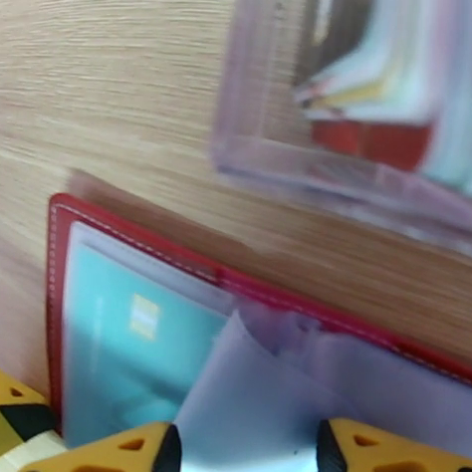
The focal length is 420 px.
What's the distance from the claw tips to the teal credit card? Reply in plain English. roughly 0.042 m
